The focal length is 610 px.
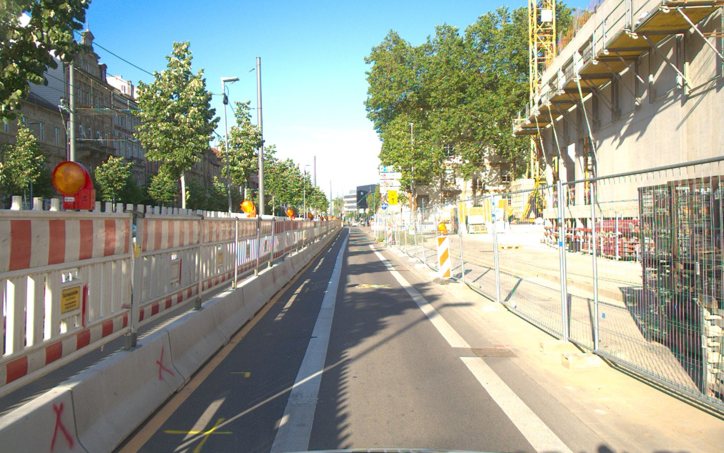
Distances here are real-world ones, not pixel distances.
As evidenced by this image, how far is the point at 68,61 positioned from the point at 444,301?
7.70 m

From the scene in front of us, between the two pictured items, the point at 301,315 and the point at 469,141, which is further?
the point at 469,141

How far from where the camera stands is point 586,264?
18266mm

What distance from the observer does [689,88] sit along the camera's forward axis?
65.6 feet

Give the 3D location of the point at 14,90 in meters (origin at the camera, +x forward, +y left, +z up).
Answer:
(8.09, 4.70, 1.67)

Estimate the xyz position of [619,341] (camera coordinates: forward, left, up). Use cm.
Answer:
(790, -326, -147)

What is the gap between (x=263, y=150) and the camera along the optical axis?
3288cm

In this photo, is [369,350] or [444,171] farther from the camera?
[444,171]

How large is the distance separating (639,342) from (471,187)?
69.8 metres

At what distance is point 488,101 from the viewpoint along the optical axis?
62.7 meters

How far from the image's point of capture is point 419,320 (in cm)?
970

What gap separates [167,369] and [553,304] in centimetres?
773

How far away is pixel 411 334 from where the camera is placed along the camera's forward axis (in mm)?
8688

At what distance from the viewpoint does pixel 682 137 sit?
68.4 ft

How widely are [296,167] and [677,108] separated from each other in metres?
31.1

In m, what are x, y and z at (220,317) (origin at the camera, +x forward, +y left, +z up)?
(7.76, 1.89, -1.15)

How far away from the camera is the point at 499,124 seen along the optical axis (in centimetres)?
6999

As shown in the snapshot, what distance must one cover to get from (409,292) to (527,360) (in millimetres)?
6567

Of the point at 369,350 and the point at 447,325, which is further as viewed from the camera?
the point at 447,325

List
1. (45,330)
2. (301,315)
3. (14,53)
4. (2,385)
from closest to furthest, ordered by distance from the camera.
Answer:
(2,385)
(45,330)
(14,53)
(301,315)

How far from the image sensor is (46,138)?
193 feet

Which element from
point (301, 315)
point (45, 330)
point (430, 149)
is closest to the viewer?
point (45, 330)

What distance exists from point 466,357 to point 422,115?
6274 centimetres
